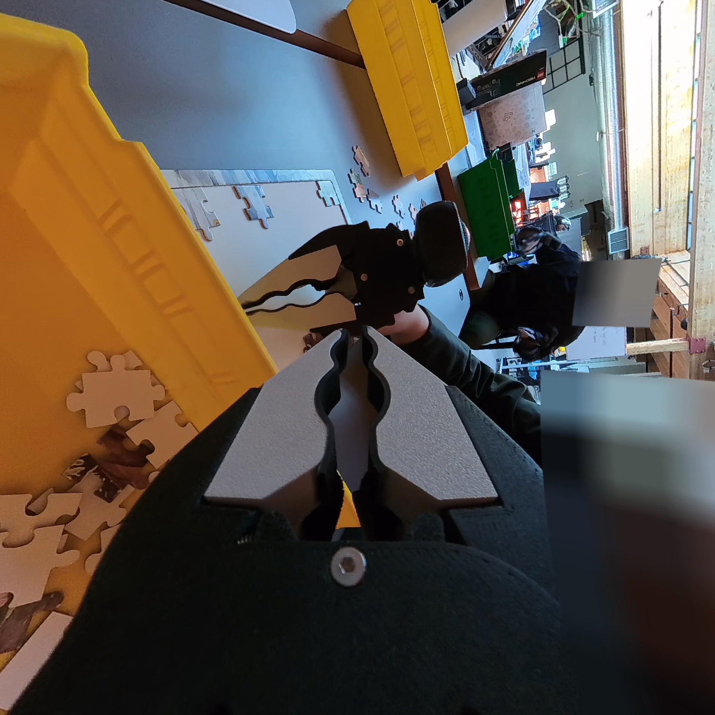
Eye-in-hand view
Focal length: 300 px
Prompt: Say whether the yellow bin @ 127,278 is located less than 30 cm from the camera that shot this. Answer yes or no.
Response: Yes.

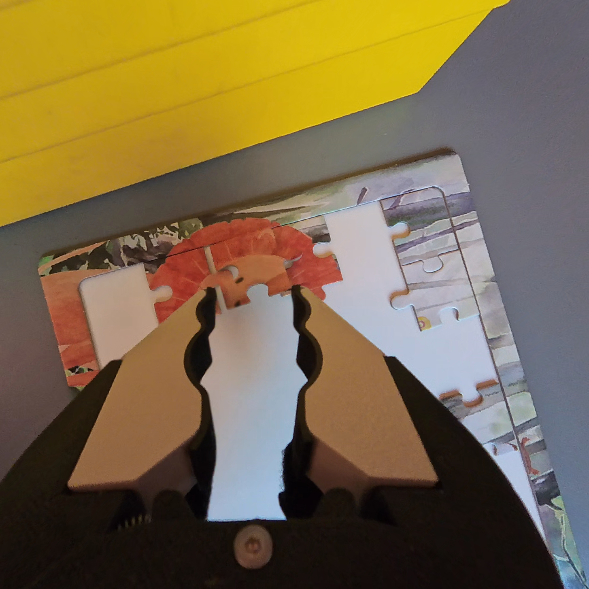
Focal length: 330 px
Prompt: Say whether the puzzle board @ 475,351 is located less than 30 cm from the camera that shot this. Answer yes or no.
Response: Yes.

